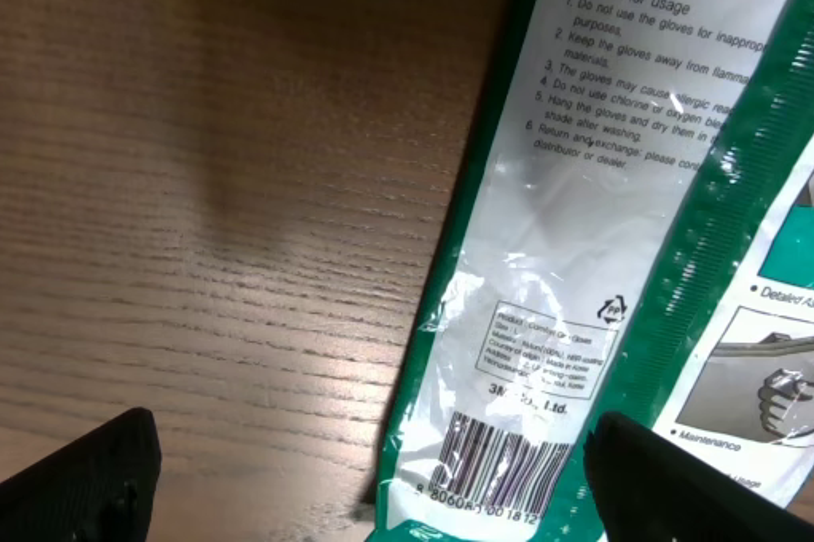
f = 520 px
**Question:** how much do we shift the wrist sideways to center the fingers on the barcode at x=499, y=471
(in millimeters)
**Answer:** 39 millimeters to the right

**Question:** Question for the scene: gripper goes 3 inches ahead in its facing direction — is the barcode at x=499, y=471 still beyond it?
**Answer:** nope

